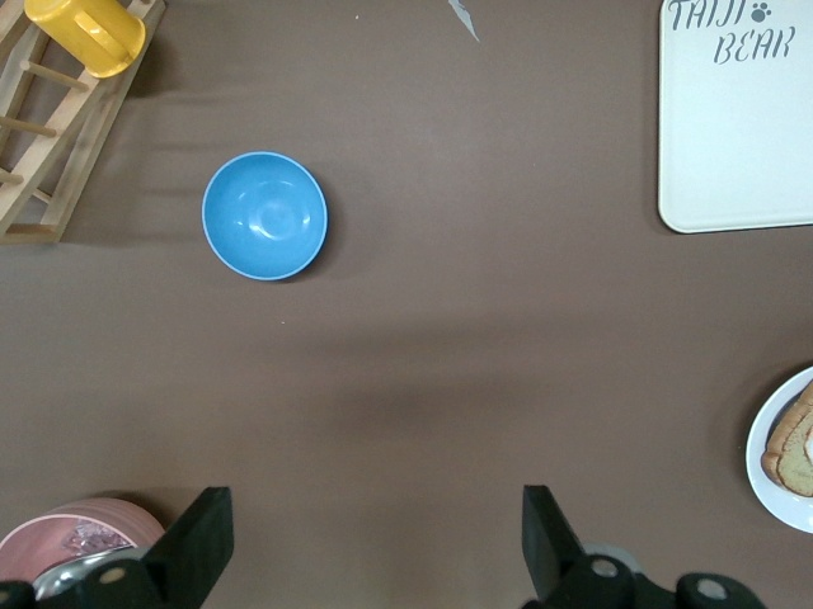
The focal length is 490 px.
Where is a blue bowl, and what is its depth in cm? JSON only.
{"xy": [263, 202], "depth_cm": 55.4}
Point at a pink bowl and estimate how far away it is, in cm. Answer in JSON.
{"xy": [32, 548], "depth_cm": 59.8}
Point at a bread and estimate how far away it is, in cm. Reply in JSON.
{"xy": [789, 451], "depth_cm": 56.2}
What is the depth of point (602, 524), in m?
0.62
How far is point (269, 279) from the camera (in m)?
0.54
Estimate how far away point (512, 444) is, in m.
0.61
